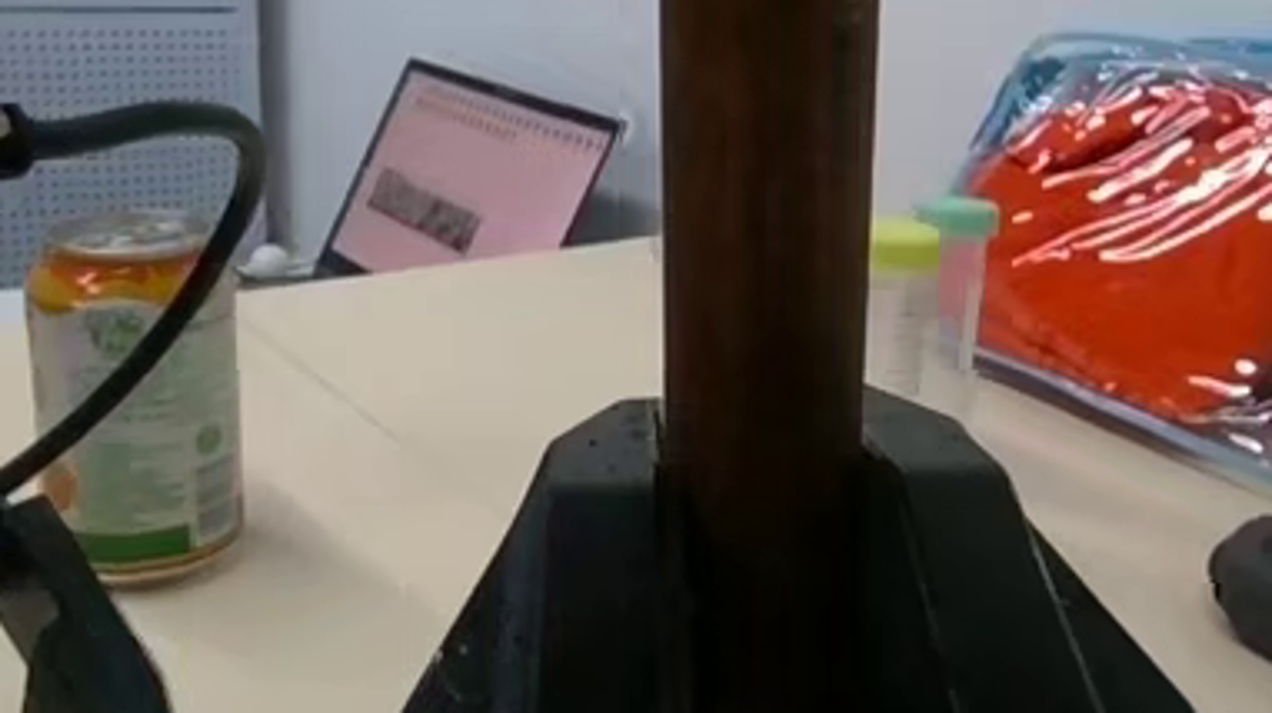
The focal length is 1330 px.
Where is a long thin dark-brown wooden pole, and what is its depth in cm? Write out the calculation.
Position in the image: (774, 184)
Edges: (664, 316), (864, 316)
Span in the image = 864 - 664 = 200 px
True span ≈ 1.2 cm
Depth = focal length · true span / span in the image = 1330 · 1.2 / 200 = 8.0 cm
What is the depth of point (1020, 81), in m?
0.762
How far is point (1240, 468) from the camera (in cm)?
55.0
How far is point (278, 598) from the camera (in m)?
0.429
